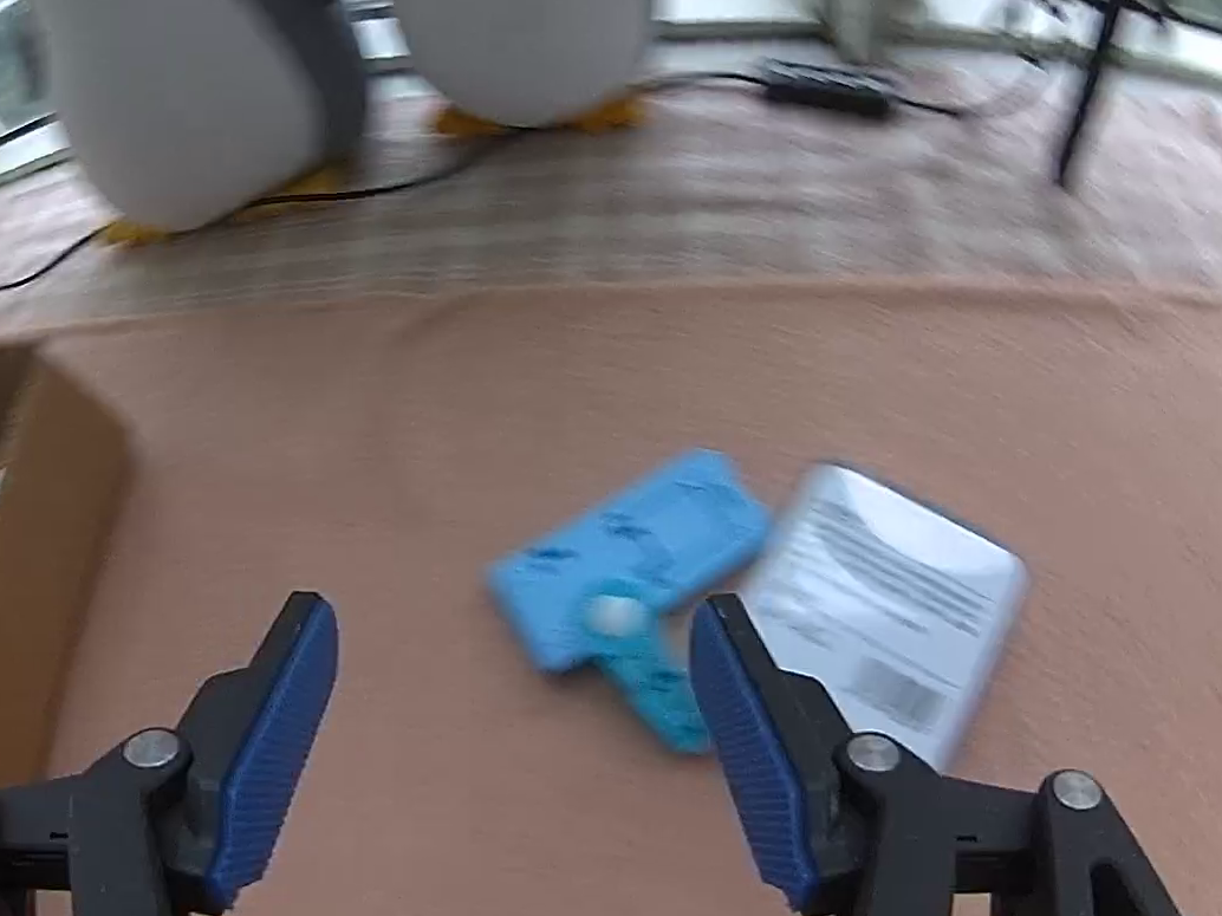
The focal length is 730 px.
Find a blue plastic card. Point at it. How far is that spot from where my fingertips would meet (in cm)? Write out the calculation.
Where the fingertips would meet: at (517, 619), depth ≈ 12.9 cm
Blue plastic card: at (687, 524), depth ≈ 20.6 cm
Forward = object depth - fingertip depth = 20.6 - 12.9 = 7.7 cm
Right of the fingertips ≈ 5.0 cm
Down from the fingertips ≈ -0.6 cm
Total distance = √(forward² + right² + down²) = √(7.7² + 5.0² + (-0.6)²) = 9.2 cm
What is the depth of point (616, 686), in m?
0.192
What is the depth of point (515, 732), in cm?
19.1
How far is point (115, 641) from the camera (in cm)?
23.5
